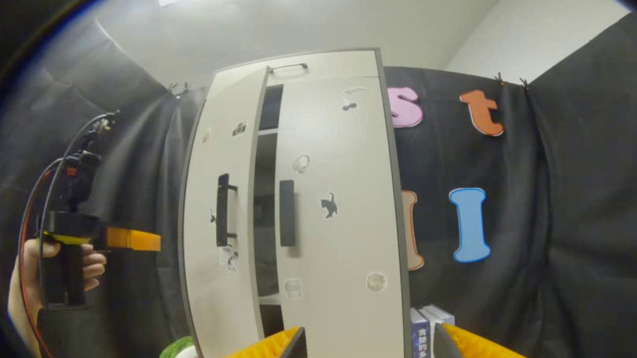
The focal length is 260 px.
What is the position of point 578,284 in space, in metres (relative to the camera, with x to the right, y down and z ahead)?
(0.959, 0.393, 0.467)

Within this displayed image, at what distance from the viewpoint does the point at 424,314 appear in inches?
19.04

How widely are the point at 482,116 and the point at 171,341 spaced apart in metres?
1.777

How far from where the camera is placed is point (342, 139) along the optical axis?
1.859ft

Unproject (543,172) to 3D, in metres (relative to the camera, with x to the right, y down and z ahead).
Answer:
(0.942, -0.092, 0.765)

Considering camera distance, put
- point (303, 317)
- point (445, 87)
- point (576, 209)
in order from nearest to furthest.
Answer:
point (303, 317) → point (576, 209) → point (445, 87)

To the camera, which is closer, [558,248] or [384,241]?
[384,241]

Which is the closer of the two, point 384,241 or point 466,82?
point 384,241

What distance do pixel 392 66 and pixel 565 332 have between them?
1573 mm

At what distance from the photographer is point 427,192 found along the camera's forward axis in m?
0.846

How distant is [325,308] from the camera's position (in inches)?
17.61

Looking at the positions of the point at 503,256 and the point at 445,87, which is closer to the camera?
the point at 503,256

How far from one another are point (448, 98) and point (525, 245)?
0.779m

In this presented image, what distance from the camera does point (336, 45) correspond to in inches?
74.70

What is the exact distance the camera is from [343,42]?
6.128 feet

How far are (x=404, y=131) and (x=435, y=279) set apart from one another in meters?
0.646

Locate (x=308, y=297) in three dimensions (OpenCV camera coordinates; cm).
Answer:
(-2.9, 26.9, 46.1)

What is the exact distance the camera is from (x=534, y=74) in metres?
0.859

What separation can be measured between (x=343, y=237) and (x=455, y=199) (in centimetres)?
56.5

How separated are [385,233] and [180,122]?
1.080 meters

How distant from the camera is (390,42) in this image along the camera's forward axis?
1.827 meters

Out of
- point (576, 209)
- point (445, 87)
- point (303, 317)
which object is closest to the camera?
point (303, 317)

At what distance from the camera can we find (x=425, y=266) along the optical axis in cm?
77.2
